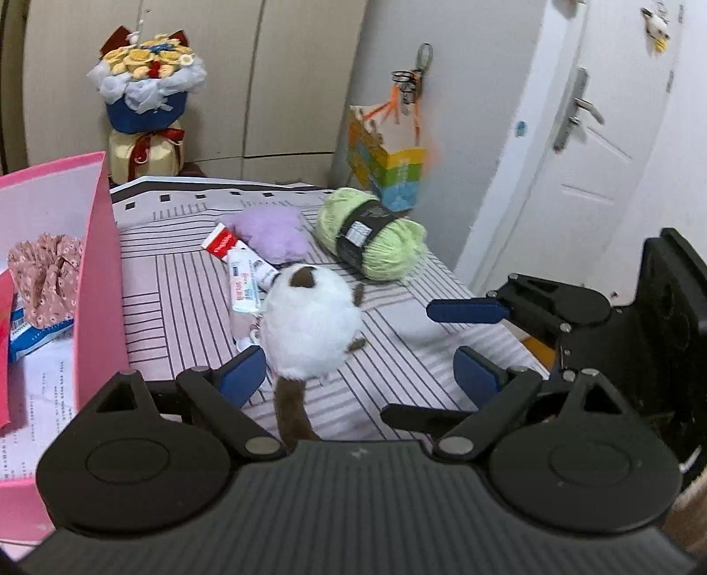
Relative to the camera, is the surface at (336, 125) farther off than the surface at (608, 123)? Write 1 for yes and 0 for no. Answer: 1
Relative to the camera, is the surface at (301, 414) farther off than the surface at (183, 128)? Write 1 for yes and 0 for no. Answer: 0
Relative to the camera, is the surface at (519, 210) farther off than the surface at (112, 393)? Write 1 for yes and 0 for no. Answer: 1
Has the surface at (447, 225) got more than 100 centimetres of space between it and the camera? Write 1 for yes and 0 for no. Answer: 0
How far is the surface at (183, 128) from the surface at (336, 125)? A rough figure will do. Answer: 53 centimetres.
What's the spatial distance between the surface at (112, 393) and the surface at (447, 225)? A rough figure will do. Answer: 77 centimetres.
